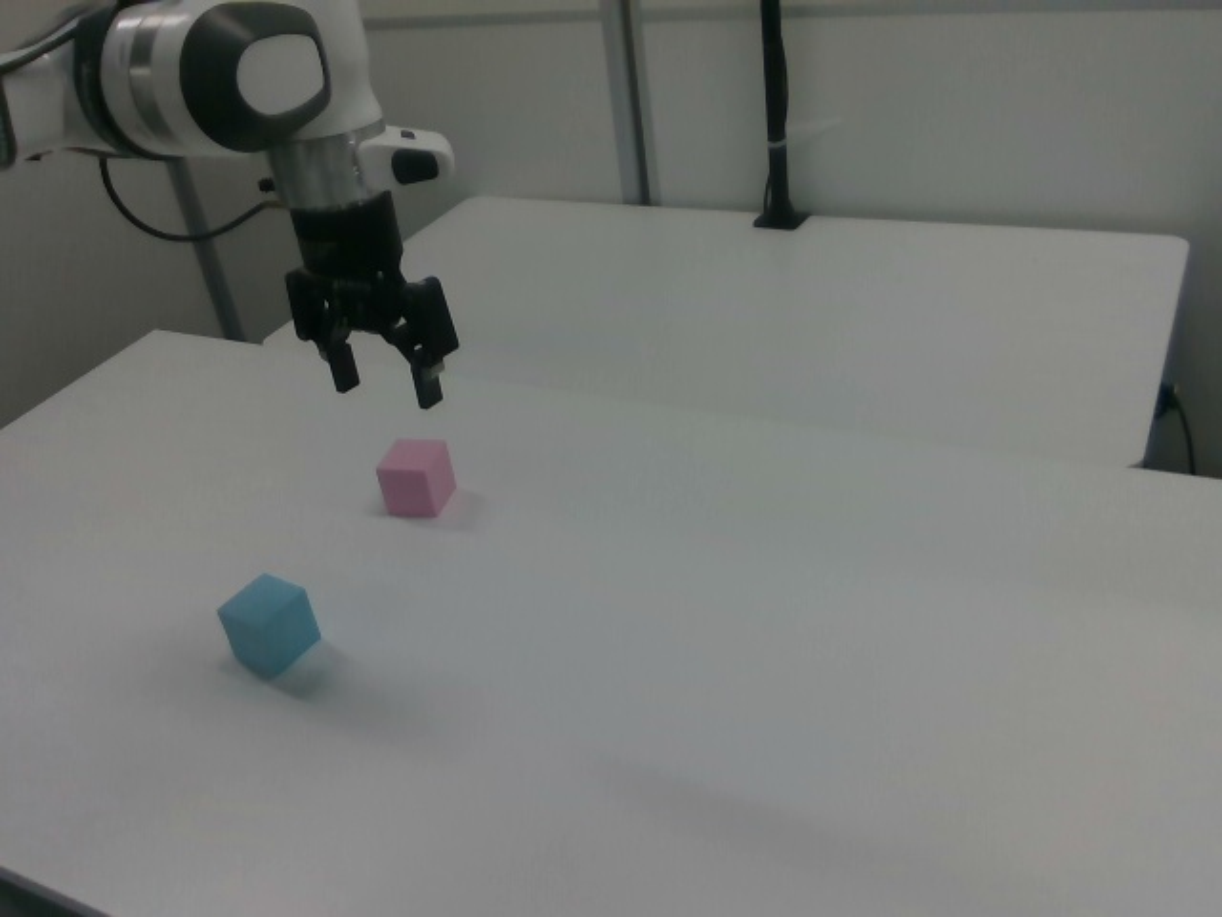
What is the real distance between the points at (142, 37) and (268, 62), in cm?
7.6
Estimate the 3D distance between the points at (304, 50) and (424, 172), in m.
0.125
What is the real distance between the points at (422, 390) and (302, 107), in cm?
23.5
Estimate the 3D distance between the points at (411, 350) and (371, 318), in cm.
3.9
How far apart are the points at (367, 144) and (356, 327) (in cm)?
15.2
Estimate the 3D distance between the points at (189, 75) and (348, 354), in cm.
29.8
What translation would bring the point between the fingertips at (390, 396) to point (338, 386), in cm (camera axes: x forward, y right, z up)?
1.3, -4.5, 0.9
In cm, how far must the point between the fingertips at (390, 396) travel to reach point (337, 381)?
4.9
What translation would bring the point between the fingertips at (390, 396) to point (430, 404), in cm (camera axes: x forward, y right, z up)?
-3.1, 3.7, -0.8
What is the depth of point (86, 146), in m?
0.765
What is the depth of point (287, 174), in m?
0.814
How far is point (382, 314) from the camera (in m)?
0.878
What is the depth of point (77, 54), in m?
0.734
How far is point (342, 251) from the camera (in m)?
0.841
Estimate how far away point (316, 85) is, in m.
0.753
